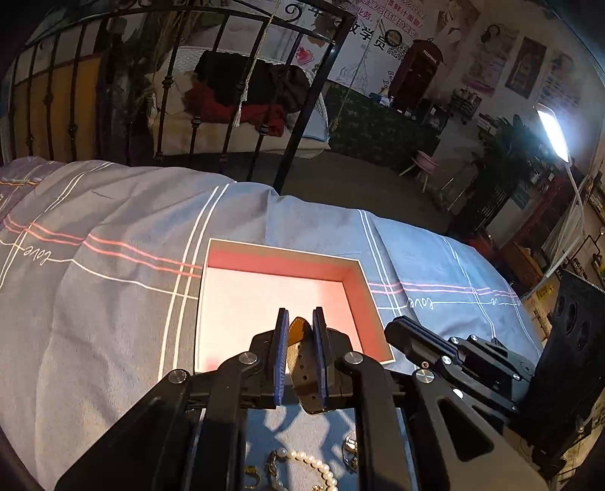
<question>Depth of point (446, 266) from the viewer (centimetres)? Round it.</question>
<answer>Somewhere near 48 centimetres.</answer>
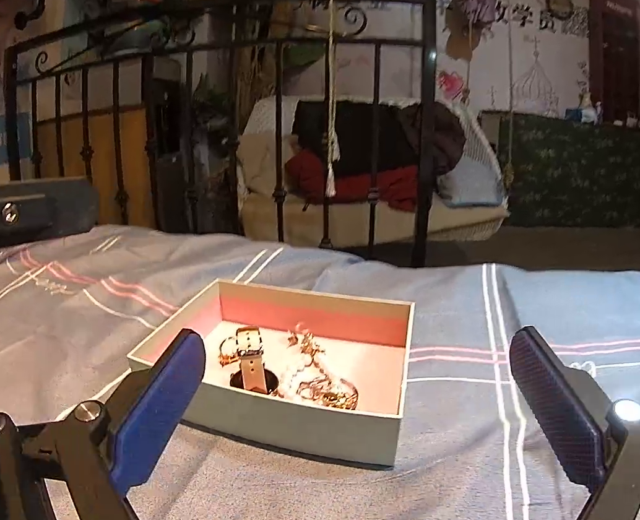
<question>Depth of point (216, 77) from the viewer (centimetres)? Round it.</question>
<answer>Somewhere near 214 centimetres.</answer>
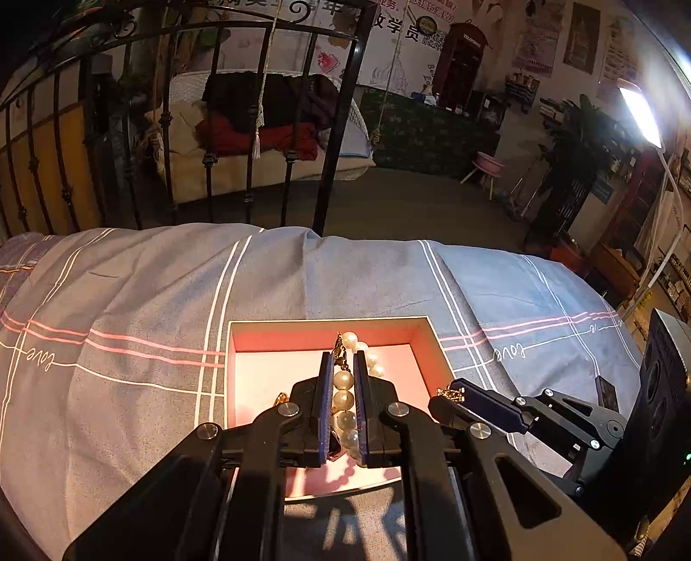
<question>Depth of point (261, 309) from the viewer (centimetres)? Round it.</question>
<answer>Somewhere near 28 centimetres.</answer>
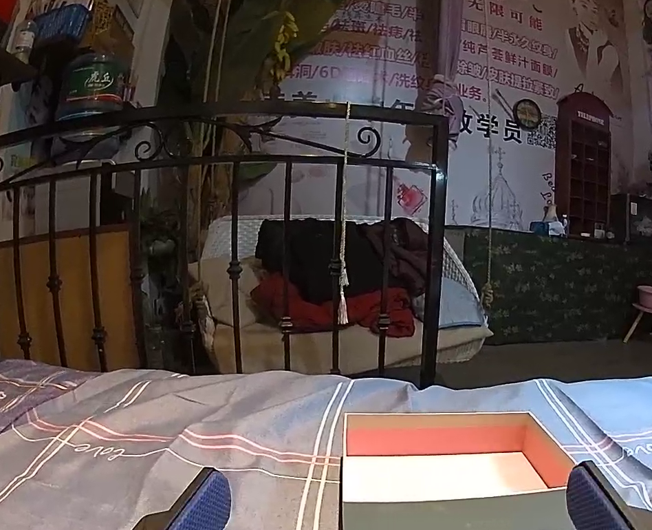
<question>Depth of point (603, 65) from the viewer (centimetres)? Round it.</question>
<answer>Somewhere near 282 centimetres.</answer>
